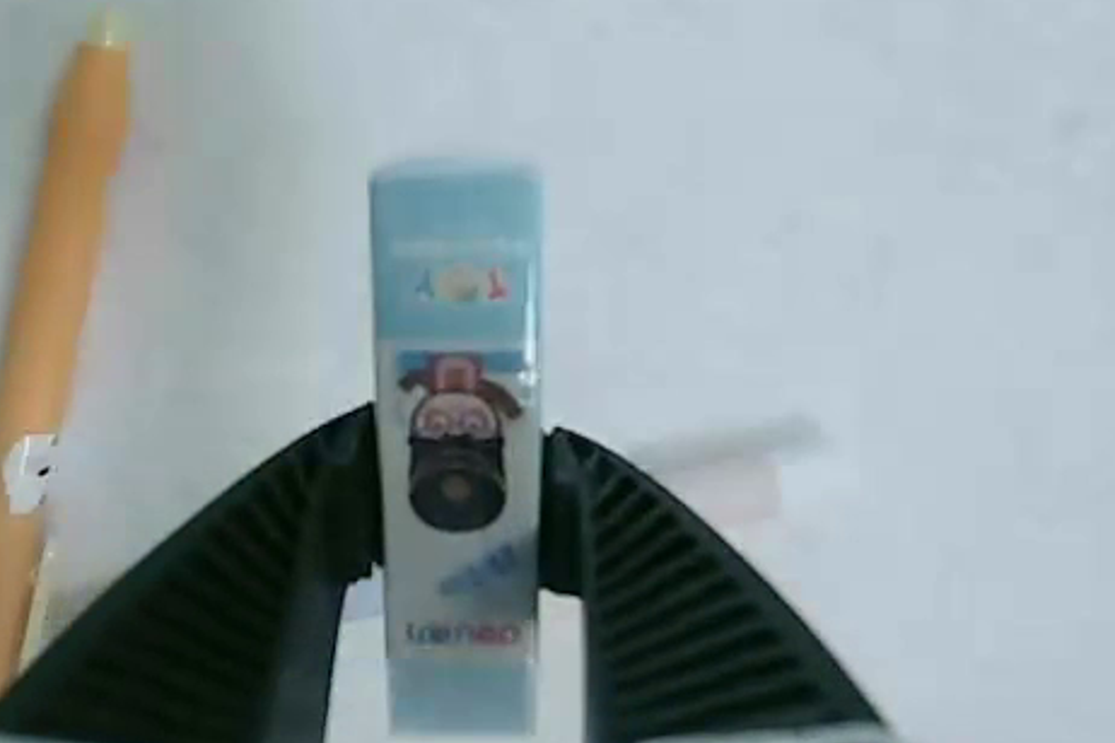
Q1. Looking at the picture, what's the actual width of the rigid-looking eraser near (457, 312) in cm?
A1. 1.9 centimeters

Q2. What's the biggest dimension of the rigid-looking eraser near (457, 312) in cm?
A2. 6.9 centimeters

